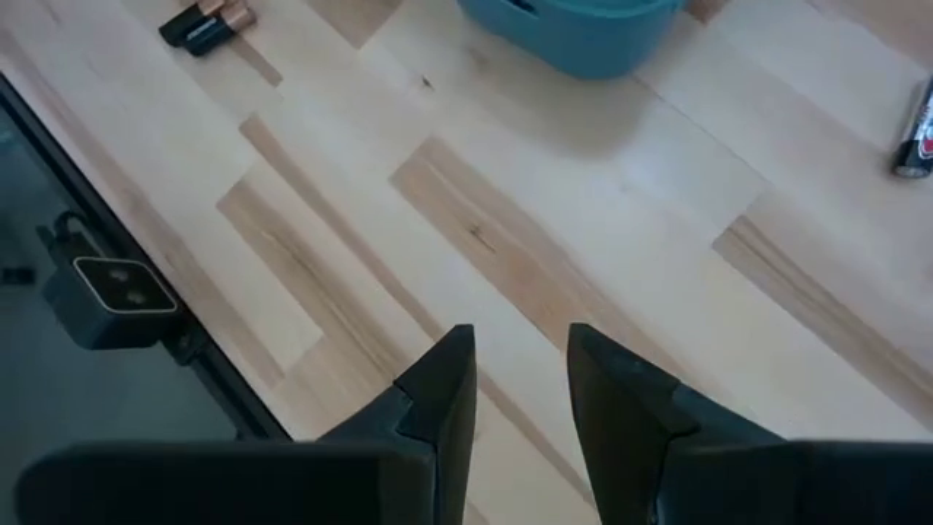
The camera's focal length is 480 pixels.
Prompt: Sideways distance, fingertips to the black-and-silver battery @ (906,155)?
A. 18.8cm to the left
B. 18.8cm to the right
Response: B

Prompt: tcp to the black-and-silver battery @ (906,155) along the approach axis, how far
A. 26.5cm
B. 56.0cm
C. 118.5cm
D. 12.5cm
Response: D

